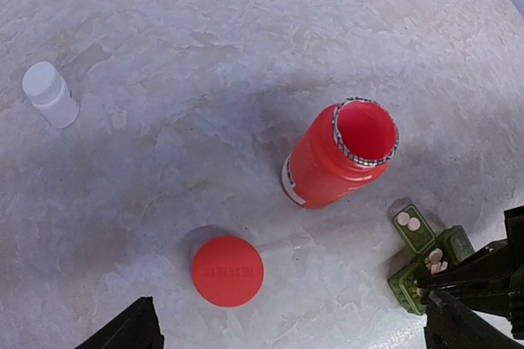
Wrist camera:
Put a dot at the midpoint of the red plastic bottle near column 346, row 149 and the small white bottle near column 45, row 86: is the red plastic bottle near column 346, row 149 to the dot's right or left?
Right
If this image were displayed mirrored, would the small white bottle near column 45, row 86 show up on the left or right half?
Right
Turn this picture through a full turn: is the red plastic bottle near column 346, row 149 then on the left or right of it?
Right
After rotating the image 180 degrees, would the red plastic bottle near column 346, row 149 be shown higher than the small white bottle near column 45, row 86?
Yes
